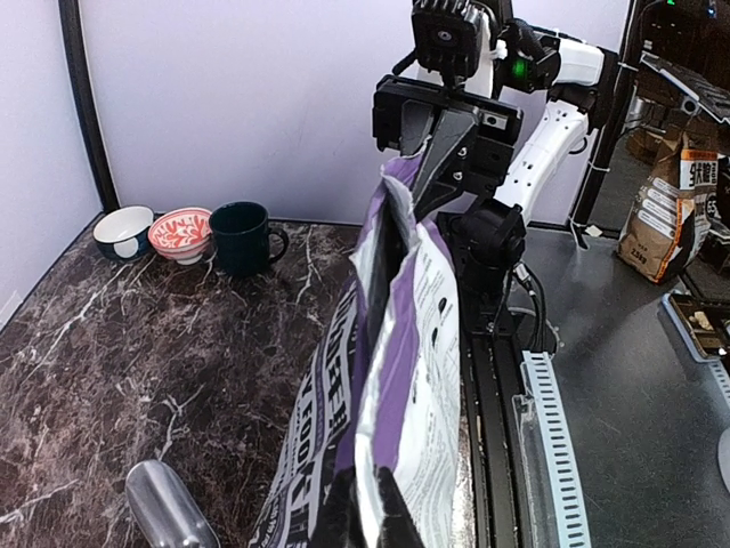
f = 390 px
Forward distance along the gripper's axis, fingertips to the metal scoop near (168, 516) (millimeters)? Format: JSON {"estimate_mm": 99}
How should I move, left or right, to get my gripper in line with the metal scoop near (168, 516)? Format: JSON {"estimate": "left"}
